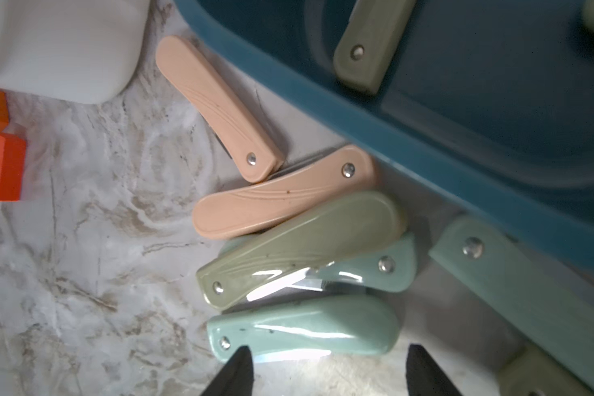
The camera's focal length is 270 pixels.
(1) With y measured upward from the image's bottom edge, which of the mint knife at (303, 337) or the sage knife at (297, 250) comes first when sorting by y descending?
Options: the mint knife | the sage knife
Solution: the sage knife
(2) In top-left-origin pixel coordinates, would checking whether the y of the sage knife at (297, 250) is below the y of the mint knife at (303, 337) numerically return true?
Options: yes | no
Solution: yes
